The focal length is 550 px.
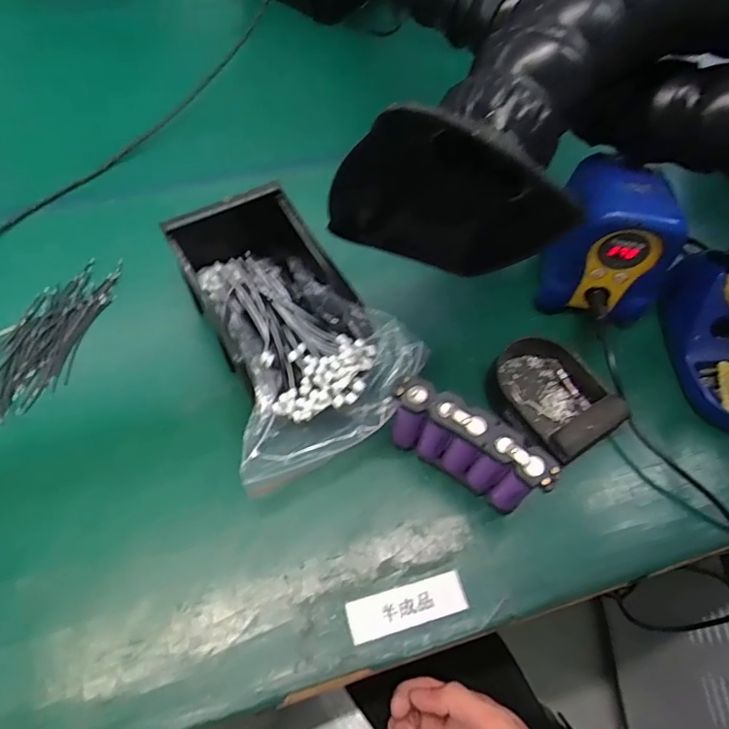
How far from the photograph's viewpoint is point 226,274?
47.2 centimetres

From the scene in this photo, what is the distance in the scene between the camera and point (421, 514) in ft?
1.333

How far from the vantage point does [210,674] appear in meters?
0.350

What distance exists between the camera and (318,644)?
0.358 m

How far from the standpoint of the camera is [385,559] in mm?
387

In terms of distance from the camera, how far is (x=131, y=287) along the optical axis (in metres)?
0.490

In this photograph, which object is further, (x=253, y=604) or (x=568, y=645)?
(x=568, y=645)

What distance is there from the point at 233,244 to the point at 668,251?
36.8 cm

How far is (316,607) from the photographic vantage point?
369 millimetres

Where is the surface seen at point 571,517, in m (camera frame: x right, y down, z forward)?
(0.171, 0.127, 0.451)

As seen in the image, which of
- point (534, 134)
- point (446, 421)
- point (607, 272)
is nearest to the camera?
point (534, 134)

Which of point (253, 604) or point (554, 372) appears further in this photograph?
point (554, 372)

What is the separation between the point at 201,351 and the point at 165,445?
0.269 ft

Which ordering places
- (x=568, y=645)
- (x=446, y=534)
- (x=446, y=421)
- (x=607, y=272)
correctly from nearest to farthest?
(x=446, y=421) < (x=446, y=534) < (x=607, y=272) < (x=568, y=645)

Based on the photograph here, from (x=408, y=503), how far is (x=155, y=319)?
0.875 ft

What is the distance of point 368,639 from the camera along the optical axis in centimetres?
36.1

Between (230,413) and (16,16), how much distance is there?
2.218ft

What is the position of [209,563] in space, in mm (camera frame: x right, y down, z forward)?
(-108, 139, 381)

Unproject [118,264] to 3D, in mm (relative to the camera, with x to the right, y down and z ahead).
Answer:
(-228, -92, 505)

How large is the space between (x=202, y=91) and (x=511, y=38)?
16.11 inches

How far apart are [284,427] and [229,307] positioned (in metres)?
0.126

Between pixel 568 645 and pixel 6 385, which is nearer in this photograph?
pixel 6 385

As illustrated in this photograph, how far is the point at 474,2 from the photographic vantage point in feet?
1.545
